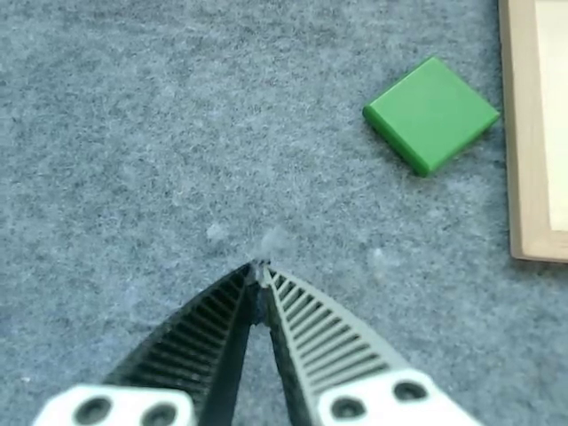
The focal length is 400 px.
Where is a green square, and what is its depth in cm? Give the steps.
Pixel: (432, 114)
Edges: (391, 147), (465, 83)
Apparent size = √((465 − 391)² + (147 − 83)²) = 98 px
Physical size ≈ 3.6 cm
Depth = focal length × physical size ÷ apparent size = 400 × 3.6 ÷ 98 = 14.7 cm
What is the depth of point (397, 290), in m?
0.14
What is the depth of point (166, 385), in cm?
8.2
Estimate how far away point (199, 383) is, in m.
0.08
